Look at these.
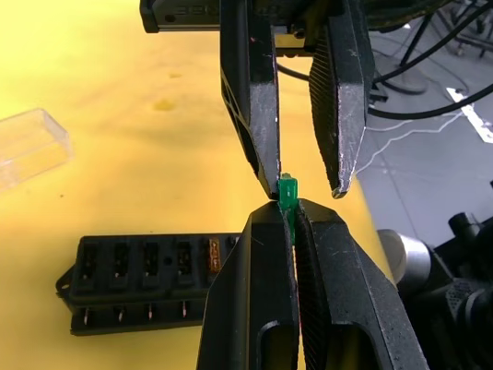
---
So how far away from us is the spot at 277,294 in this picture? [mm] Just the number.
62
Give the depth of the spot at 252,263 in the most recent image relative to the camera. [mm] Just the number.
67
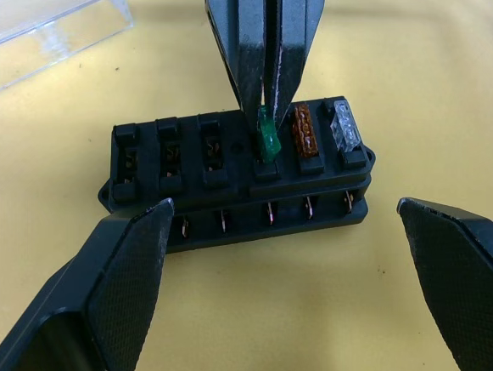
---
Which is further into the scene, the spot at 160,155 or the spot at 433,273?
spot at 160,155
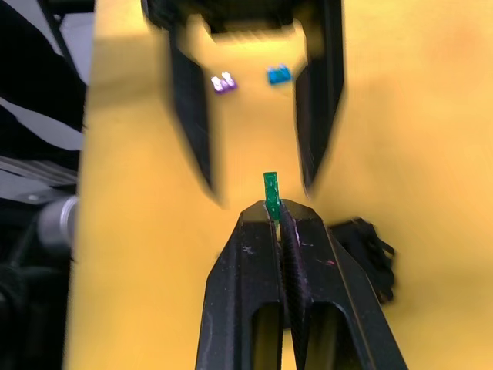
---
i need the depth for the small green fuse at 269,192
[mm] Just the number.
98
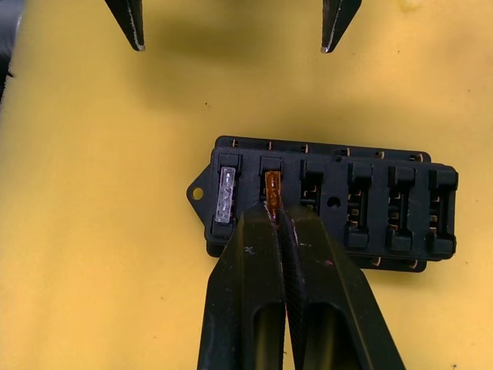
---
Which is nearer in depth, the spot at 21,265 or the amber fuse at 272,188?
amber fuse at 272,188
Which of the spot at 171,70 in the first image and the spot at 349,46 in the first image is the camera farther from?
spot at 171,70 in the first image
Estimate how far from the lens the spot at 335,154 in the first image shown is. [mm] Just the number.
106
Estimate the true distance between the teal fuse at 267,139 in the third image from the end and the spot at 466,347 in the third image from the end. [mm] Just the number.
74
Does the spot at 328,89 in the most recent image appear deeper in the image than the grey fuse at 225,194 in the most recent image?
Yes
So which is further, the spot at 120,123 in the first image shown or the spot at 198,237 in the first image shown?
spot at 120,123 in the first image shown
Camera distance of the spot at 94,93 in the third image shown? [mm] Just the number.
272
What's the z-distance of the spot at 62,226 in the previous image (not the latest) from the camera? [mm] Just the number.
346
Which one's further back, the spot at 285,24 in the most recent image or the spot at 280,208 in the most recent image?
spot at 285,24 in the most recent image
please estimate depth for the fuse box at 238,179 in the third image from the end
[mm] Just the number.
113
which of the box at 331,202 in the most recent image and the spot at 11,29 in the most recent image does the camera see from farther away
spot at 11,29 in the most recent image
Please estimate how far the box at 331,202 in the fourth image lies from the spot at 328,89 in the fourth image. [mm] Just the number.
62
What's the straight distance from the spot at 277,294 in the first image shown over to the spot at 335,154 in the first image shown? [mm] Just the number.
56
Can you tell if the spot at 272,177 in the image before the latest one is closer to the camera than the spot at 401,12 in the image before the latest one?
Yes
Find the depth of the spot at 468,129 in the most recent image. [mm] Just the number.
141
